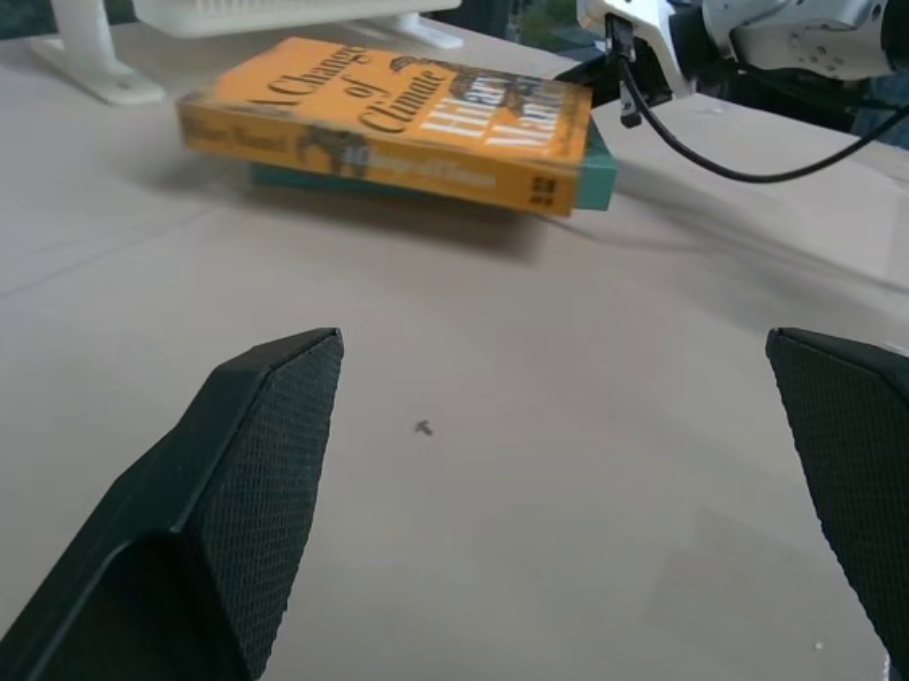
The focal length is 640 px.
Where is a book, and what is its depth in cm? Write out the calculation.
Position in the image: (318, 107)
Edge pixels: (209, 86), (584, 154)
Size in pixels = √((584 - 209)² + (154 - 86)²) = 381 px
True size ≈ 22.6 cm
Distance = focal length × true size / size in pixels = 640 × 22.6 / 381 = 38.0 cm
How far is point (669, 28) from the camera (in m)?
0.405
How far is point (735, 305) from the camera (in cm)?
35.5
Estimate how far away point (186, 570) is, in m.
0.058
